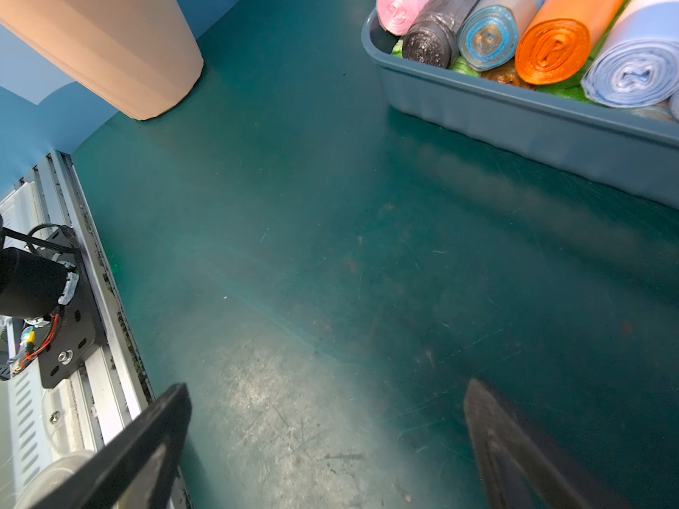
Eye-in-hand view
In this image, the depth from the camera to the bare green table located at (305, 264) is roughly 260 mm.
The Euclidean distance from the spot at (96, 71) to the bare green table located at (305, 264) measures 362 mm.
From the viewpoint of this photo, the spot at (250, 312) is 254 mm away.
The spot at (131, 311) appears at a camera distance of 288 mm.
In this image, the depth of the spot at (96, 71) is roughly 326 mm.
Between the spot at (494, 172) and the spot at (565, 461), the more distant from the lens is the spot at (494, 172).
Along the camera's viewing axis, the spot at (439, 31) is 232 mm out.
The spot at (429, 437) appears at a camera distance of 192 mm.
